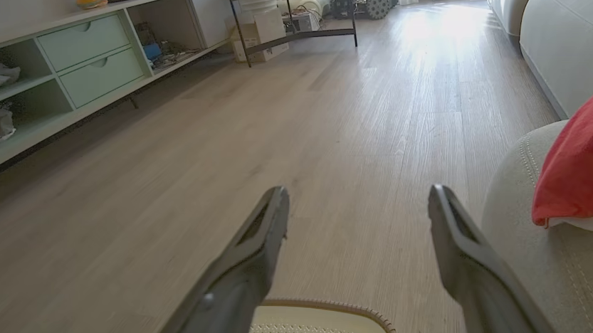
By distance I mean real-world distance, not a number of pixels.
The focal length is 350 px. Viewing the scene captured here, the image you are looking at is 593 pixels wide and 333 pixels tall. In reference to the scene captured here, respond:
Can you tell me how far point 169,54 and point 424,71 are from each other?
150.2 centimetres

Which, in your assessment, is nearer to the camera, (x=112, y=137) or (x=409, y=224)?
(x=409, y=224)

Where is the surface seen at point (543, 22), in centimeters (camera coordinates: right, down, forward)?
(82.4, -48.2, 103.7)

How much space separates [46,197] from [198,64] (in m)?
1.578

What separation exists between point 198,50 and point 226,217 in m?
1.524

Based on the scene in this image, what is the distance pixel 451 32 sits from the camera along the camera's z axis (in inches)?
84.37

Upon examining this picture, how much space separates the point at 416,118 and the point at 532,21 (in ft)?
1.882

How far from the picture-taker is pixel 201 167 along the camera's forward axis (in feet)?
4.301

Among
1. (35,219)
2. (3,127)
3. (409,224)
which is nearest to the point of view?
(409,224)

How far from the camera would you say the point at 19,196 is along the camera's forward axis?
1453 mm

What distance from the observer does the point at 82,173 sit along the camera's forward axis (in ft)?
4.949

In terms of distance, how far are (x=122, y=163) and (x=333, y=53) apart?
4.502ft

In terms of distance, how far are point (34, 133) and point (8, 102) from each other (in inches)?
10.05

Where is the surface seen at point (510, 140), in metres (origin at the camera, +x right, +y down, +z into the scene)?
(0.644, -0.075, 0.980)

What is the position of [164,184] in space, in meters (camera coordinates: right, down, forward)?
(-0.427, 0.057, 1.262)

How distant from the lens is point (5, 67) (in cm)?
145.3

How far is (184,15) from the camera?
85.26 inches

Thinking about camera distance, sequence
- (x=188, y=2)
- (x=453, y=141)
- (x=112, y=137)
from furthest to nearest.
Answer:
(x=188, y=2), (x=112, y=137), (x=453, y=141)

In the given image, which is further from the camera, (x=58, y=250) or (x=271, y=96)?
(x=271, y=96)

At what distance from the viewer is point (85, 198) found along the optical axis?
132.0cm

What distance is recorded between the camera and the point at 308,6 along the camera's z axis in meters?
2.955

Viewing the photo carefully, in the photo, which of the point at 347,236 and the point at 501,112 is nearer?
the point at 347,236

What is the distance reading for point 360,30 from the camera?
106.44 inches
